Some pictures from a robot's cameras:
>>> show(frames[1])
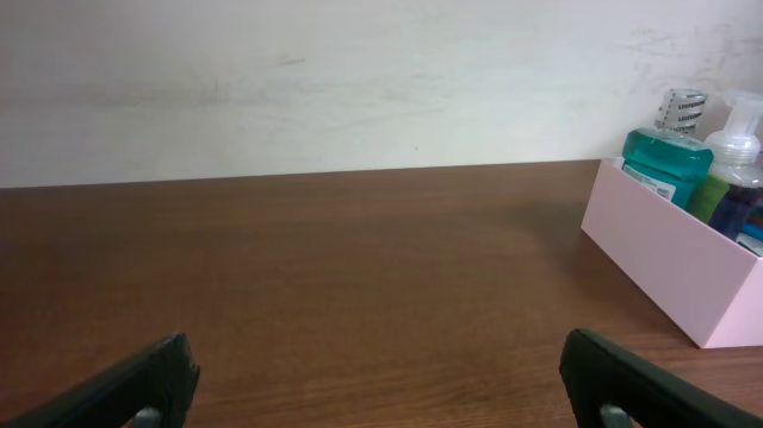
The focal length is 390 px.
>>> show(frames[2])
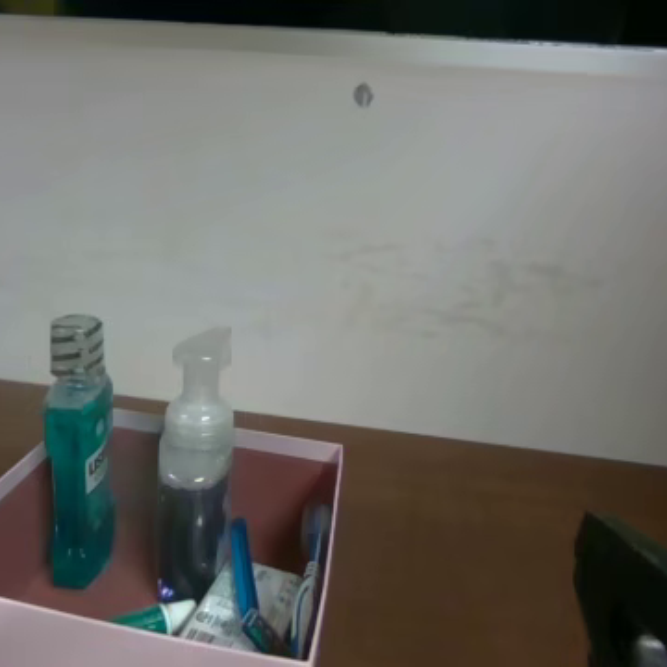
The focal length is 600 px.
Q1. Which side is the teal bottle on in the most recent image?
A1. left

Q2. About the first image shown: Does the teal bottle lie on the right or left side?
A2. right

